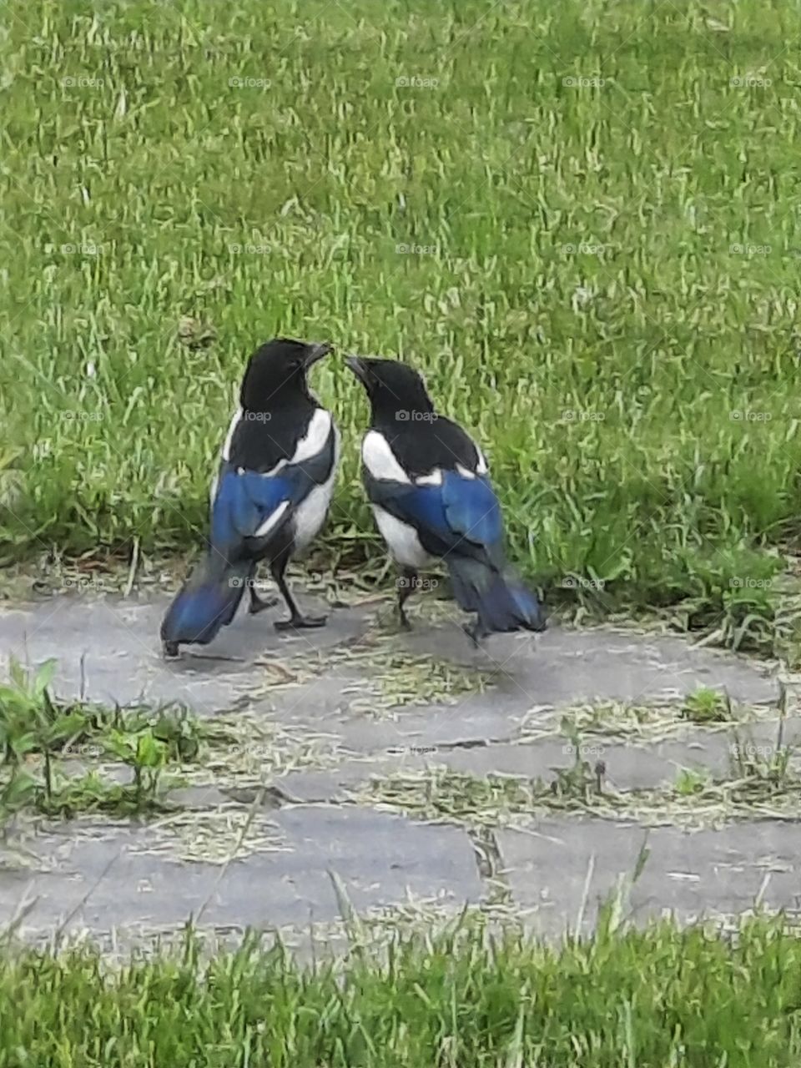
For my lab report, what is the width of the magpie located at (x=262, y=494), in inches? It measures about 3.9 in.
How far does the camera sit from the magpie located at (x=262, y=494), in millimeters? It's 2464 mm away.
